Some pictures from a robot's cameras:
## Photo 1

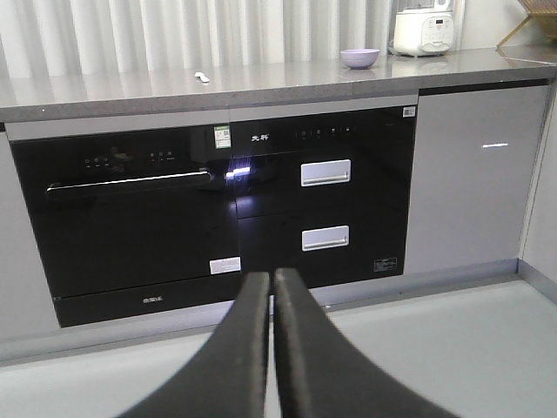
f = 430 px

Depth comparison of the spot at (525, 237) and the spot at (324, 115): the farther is the spot at (525, 237).
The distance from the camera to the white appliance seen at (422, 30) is 1.66 m.
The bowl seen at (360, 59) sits 1.45 m from the camera.
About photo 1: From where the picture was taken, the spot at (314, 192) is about 1.37 m away.
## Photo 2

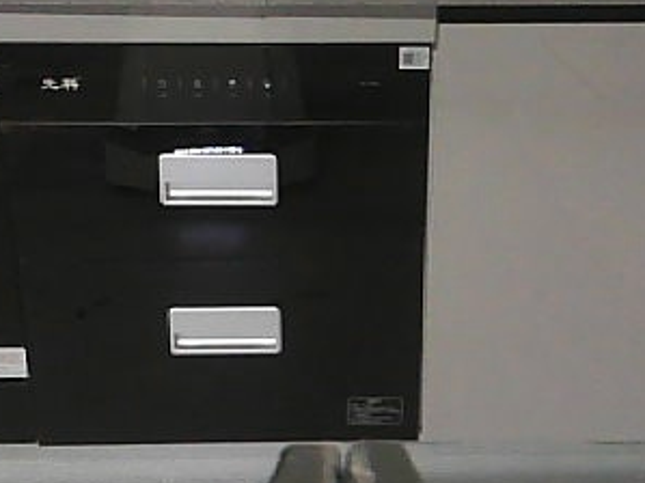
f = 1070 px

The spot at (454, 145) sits 1.46 m from the camera.
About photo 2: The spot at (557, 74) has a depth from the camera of 1.42 m.
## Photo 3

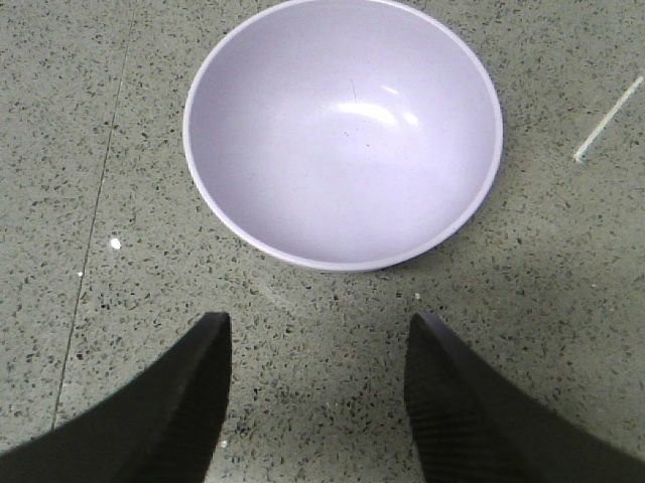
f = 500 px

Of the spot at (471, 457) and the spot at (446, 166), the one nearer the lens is the spot at (471, 457).
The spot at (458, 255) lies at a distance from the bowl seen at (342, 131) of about 0.09 m.
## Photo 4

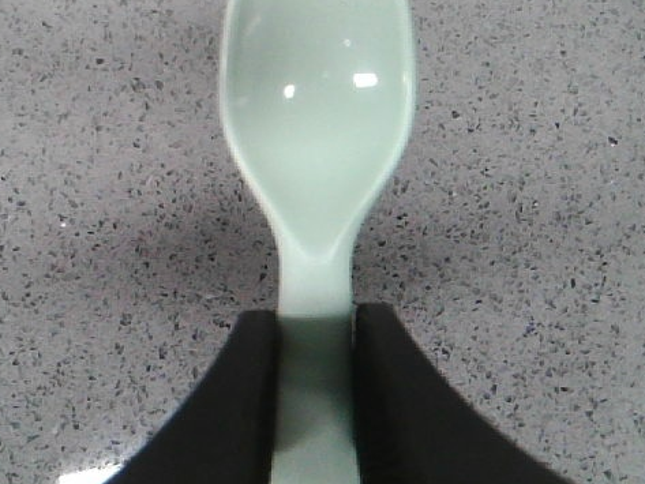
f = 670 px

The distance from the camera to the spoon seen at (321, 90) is 0.13 m.
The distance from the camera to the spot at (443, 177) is 0.27 m.
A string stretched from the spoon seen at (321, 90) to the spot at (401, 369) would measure 0.06 m.
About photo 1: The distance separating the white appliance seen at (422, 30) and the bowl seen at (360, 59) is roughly 0.39 m.
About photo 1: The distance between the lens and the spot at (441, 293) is 1.64 m.
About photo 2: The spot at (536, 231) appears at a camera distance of 1.52 m.
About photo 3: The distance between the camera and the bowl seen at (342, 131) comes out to 0.26 m.
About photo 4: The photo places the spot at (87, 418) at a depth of 0.26 m.
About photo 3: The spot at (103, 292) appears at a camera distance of 0.24 m.
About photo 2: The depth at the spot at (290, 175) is 1.49 m.
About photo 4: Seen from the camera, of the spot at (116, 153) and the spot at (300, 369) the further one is the spot at (116, 153).
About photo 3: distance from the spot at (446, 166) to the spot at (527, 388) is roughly 0.11 m
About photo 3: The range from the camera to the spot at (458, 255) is 0.25 m.
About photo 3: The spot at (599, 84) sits 0.29 m from the camera.
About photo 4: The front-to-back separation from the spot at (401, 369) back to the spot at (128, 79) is 0.17 m.
